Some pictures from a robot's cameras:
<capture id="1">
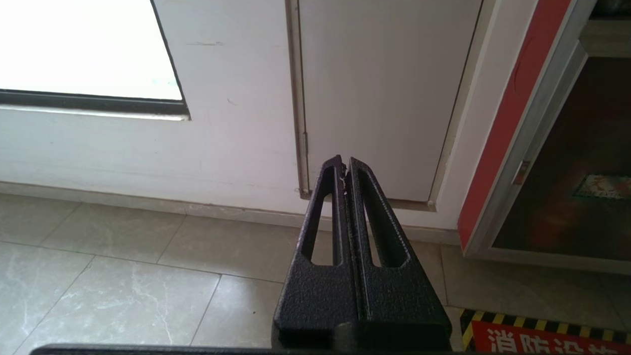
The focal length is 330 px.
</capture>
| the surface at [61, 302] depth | 1.29m |
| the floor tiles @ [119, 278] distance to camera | 1.36m |
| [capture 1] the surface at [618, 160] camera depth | 0.85m |
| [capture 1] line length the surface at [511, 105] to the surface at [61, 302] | 1.76m |
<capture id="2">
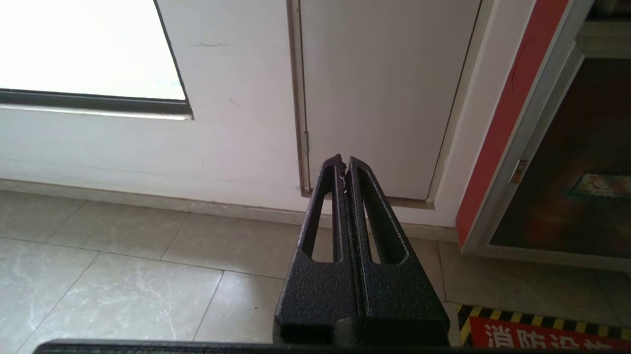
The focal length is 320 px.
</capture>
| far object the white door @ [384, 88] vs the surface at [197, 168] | the surface at [197, 168] |
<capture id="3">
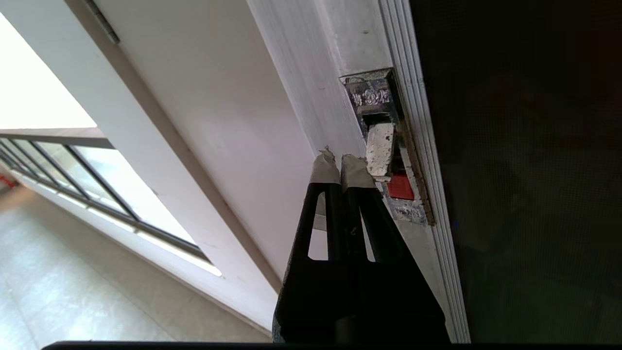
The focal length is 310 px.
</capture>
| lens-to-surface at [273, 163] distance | 0.60m |
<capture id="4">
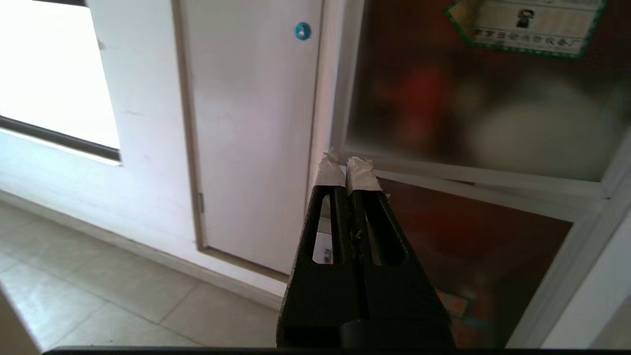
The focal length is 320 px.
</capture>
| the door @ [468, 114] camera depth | 0.74m |
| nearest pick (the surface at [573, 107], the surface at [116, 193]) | the surface at [573, 107] |
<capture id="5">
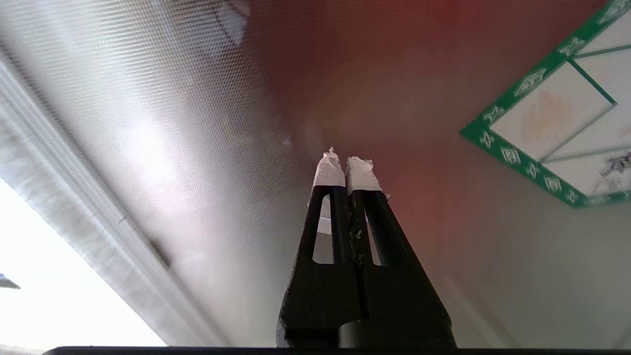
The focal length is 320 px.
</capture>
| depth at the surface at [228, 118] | 0.25m |
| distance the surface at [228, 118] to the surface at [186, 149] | 0.05m |
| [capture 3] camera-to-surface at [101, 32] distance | 0.61m |
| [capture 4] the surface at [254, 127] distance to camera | 1.20m |
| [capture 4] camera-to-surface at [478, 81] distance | 0.70m |
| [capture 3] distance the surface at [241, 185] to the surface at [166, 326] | 1.78m |
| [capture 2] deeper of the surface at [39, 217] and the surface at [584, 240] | the surface at [39, 217] |
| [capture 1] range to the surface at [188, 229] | 1.54m |
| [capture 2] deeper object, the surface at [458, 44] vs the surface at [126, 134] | the surface at [126, 134] |
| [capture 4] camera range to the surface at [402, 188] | 0.84m |
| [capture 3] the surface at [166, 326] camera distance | 2.04m |
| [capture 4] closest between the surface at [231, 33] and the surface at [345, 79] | the surface at [345, 79] |
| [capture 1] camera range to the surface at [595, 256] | 1.07m |
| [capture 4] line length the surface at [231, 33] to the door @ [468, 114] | 0.80m |
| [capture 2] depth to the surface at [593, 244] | 1.05m |
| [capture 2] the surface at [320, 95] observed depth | 1.12m |
